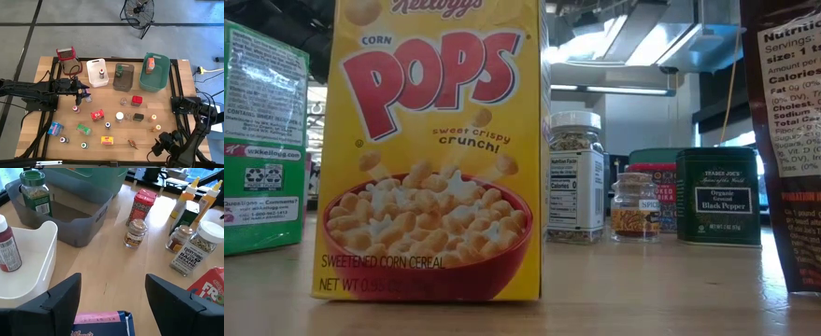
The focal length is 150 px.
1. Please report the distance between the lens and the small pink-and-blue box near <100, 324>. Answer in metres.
0.104
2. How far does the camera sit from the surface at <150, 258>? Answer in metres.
0.347
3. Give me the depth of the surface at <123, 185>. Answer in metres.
0.586
